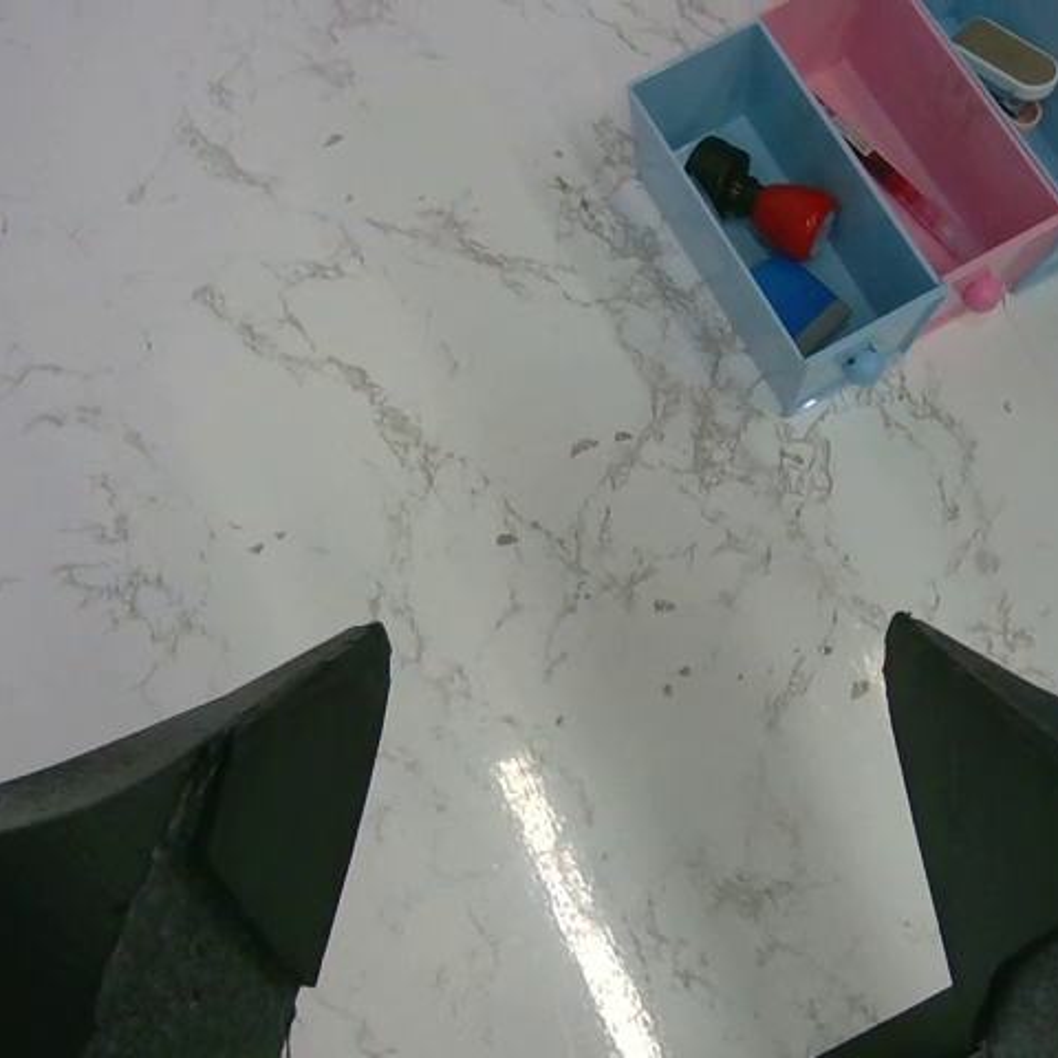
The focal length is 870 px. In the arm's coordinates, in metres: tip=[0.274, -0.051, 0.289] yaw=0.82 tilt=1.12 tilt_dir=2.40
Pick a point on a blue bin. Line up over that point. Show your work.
Blue bin: at (697, 210)
Going straight down, the gripper lands at: (647, 709)
Error right in the image ≈ 0.024 m
Error up in the image ≈ 0.228 m
Image right, in the arm's axes = (cos(yaw), sin(yaw)) = (cos(0.82), sin(0.82)) = (0.682, 0.731)
Image up, in the arm's axes = (-sin(yaw), cos(yaw)) = (-0.731, 0.682)
Move = error right × image right + error up × image up = 0.024 × (0.682, 0.731) + 0.228 × (-0.731, 0.682) = (-0.150, 0.173) m
Target = tip + move = (0.274, -0.051) + (-0.150, 0.173) = (0.124, 0.122) m
Distance to move = √((-0.150)² + 0.173²) = 0.229 m
Already lined up (within 0.02 m)? 0.229 ≥ 0.02, so no
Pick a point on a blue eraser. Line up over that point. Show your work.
Blue eraser: at (801, 298)
Going straight down, the gripper lands at: (647, 709)
Error right in the image ≈ 0.077 m
Error up in the image ≈ 0.202 m
Image right, in the arm's axes = (cos(yaw), sin(yaw)) = (cos(0.82), sin(0.82)) = (0.682, 0.731)
Image up, in the arm's axes = (-sin(yaw), cos(yaw)) = (-0.731, 0.682)
Move = error right × image right + error up × image up = 0.077 × (0.682, 0.731) + 0.202 × (-0.731, 0.682) = (-0.095, 0.194) m
Target = tip + move = (0.274, -0.051) + (-0.095, 0.194) = (0.179, 0.143) m
Distance to move = √((-0.095)² + 0.194²) = 0.216 m
Already lined up (within 0.02 m)? 0.216 ≥ 0.02, so no
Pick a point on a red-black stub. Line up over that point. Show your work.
Red-black stub: at (768, 199)
Going straight down, the gripper lands at: (647, 709)
Error right in the image ≈ 0.061 m
Error up in the image ≈ 0.247 m
Image right, in the arm's axes = (cos(yaw), sin(yaw)) = (cos(0.82), sin(0.82)) = (0.682, 0.731)
Image up, in the arm's axes = (-sin(yaw), cos(yaw)) = (-0.731, 0.682)
Move = error right × image right + error up × image up = 0.061 × (0.682, 0.731) + 0.247 × (-0.731, 0.682) = (-0.139, 0.213) m
Target = tip + move = (0.274, -0.051) + (-0.139, 0.213) = (0.135, 0.162) m
Distance to move = √((-0.139)² + 0.213²) = 0.254 m
Already lined up (within 0.02 m)? 0.254 ≥ 0.02, so no
